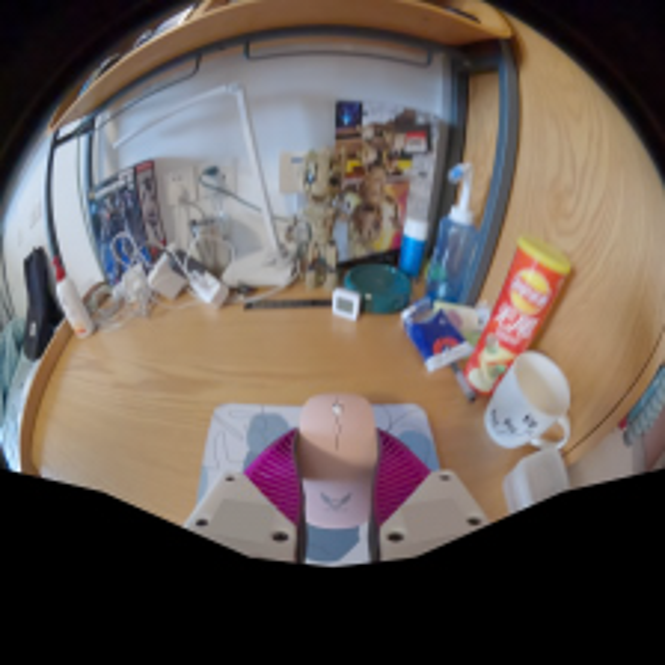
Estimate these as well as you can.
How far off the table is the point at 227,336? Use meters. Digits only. 0.000
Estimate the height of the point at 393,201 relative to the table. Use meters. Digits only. 0.162
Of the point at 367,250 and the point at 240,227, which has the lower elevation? point at 367,250
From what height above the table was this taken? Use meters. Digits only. 0.276
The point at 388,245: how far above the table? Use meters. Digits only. 0.065
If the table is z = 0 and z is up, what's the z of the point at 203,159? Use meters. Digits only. 0.263
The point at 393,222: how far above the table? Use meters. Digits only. 0.118
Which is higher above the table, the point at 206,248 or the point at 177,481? point at 206,248
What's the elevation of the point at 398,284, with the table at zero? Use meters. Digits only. 0.028
